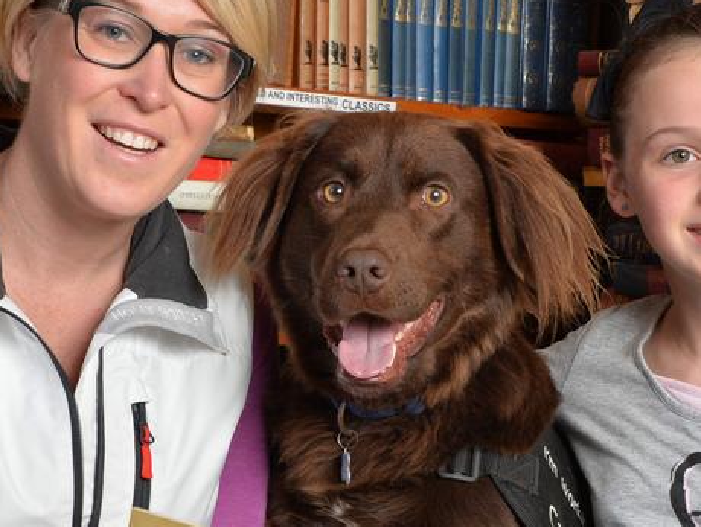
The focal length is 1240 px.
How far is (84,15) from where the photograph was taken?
1569 mm

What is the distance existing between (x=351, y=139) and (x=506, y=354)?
1.28 feet

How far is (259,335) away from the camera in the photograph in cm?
190

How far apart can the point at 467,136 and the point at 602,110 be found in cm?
30

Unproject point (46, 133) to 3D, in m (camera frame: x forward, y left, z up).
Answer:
(1.60, 0.39, 0.17)

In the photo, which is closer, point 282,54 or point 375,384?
point 375,384

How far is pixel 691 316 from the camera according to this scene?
1811mm

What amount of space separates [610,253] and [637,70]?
1.14m

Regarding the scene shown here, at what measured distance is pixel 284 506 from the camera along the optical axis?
177 centimetres

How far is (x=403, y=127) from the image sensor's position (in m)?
1.82

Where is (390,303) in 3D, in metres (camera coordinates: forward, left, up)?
(1.64, -0.05, -0.05)

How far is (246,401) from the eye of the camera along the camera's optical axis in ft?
6.09

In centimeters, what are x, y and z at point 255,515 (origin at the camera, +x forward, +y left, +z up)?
(174, 13, -36)

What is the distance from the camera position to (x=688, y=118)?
5.62ft

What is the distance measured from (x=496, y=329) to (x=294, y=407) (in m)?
0.32

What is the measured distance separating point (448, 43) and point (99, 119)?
169 cm

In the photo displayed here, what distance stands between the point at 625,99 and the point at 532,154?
0.52 ft

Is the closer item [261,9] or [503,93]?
[261,9]

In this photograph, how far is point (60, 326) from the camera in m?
1.68

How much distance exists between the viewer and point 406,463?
5.59ft
